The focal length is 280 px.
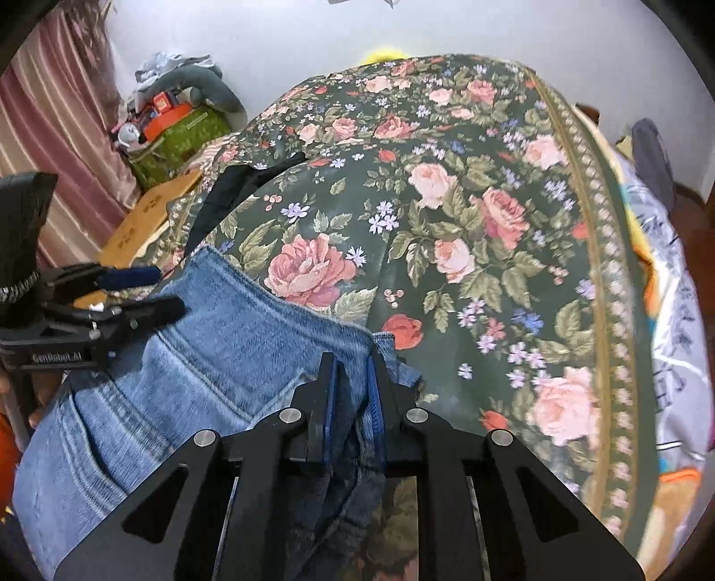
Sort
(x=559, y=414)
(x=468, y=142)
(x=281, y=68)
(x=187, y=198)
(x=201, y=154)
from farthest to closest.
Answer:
(x=281, y=68) → (x=201, y=154) → (x=187, y=198) → (x=468, y=142) → (x=559, y=414)

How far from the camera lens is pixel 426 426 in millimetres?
70

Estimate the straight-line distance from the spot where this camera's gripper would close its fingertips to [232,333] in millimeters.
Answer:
69

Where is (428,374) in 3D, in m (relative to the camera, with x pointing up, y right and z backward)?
(-0.049, 0.050, -0.166)

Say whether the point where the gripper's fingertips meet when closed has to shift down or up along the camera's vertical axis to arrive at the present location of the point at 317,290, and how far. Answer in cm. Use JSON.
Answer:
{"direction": "up", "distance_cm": 4.1}

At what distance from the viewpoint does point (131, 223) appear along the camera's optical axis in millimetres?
615

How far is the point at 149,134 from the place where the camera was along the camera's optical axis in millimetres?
968

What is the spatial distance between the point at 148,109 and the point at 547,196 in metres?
1.891

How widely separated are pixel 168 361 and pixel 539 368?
0.233 m

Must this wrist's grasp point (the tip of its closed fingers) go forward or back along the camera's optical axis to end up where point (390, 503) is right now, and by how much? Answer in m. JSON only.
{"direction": "back", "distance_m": 0.029}

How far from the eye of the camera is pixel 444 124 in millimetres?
305

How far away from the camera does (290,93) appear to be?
1.672 feet

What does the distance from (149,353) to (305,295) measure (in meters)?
0.113

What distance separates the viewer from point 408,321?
18.4 cm

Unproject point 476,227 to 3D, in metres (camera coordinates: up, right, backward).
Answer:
(0.057, 0.104, -0.205)

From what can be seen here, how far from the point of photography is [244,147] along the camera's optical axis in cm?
48.8

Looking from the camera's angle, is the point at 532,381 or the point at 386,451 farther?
the point at 532,381

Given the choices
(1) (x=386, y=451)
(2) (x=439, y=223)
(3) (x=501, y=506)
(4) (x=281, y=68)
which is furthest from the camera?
(4) (x=281, y=68)

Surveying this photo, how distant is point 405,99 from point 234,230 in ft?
1.223

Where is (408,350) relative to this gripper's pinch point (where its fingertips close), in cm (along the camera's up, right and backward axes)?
(0.1, 3.8, -4.8)

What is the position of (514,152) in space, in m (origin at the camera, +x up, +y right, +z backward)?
(0.174, 0.199, -0.256)

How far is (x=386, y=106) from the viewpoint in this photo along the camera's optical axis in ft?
1.345

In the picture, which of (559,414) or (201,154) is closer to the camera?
(559,414)

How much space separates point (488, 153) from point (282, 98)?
0.522 meters

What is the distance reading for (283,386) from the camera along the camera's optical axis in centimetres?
12.1

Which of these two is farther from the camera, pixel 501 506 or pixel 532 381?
pixel 532 381

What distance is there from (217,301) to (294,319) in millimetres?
56
